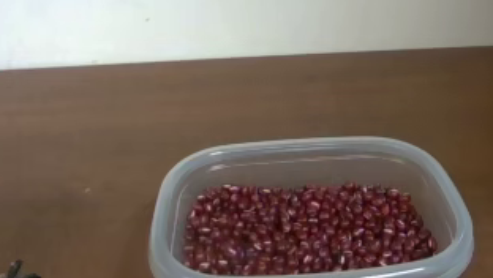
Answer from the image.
**Question:** What's the camera-distance offset of point <62, 10> beyond point <248, 195>? Round it. Say it as you would aloud.
**Answer:** eleven inches

**Question:** Of the two, the beans at pixel <307, 230> and point <113, 179>, which is closest to the camera?
**Answer:** the beans at pixel <307, 230>

**Question:** For this image, determine the depth of point <356, 218>. Round it. Say it as you would aloud.
**Answer:** twelve inches

**Question:** depth of point <441, 233>
Round it. Say it as you would aloud.
**Answer:** ten inches

**Question:** How much distance separates the camera from point <374, 218>? Round it. Say it as you would aloud.
**Answer:** twelve inches

